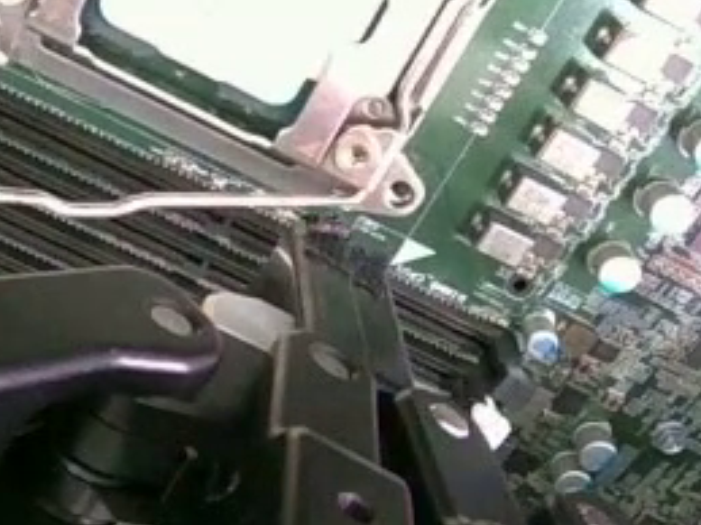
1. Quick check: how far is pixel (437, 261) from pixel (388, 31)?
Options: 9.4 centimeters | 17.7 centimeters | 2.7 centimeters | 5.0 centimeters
5.0 centimeters
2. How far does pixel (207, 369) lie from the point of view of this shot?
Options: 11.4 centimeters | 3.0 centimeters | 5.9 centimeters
11.4 centimeters
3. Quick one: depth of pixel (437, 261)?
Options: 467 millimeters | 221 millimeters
221 millimeters
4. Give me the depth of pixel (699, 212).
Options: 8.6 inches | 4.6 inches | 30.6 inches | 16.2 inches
8.6 inches
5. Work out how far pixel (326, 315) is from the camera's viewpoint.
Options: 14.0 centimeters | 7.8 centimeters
14.0 centimeters
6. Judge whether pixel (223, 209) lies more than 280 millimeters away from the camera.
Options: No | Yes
No
